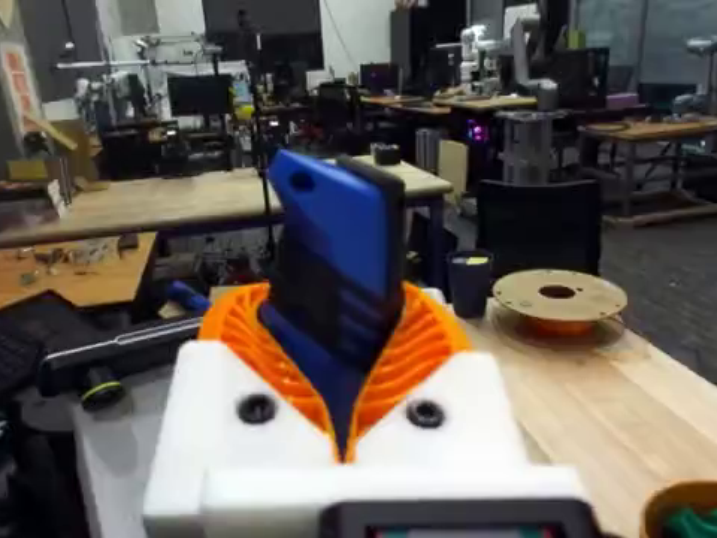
What is the depth value of the surface at 487,203 (metres)? Just the number.
Answer: 1.84
depth check: the surface at 578,133 beyond the surface at 399,419?
Answer: Yes
Is the surface at 253,474 less than 0.23 m from the camera?
Answer: Yes
what depth is the surface at 577,206 at
Give it in metres. Just the number.
Answer: 1.84
Tell me which of the surface at 699,517 and the surface at 534,171 is more distant from the lens.
Answer: surface at 534,171
The surface at 253,474 from the surface at 577,206, distance (metres)? Just the number.
Answer: 1.89
